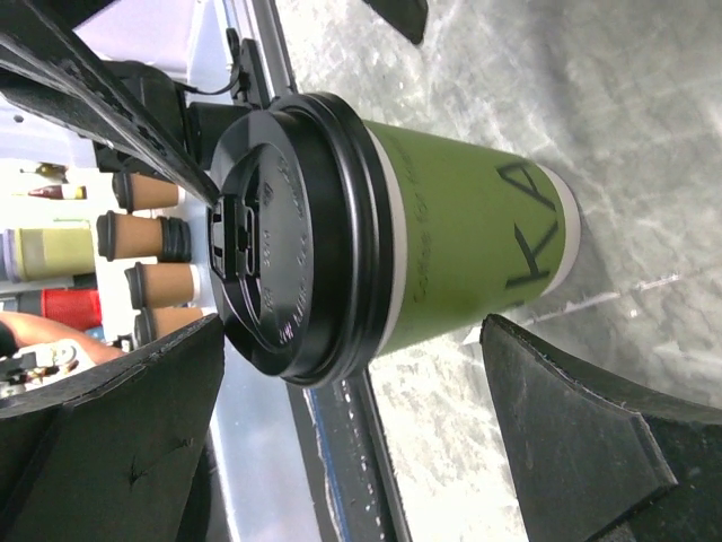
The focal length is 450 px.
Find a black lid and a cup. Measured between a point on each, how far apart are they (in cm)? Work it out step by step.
Black lid: at (299, 220), depth ≈ 10.9 cm
Cup: at (364, 237), depth ≈ 10.4 cm
Gap across the image ≈ 1.7 cm
Depth gap = 10.9 - 10.4 = 0.5 cm
Distance = √(gap across the image² + depth gap²) = √(1.7² + 0.5²) = 1.8 cm
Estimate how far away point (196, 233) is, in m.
0.722
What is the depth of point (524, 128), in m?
0.191
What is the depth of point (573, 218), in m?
0.169
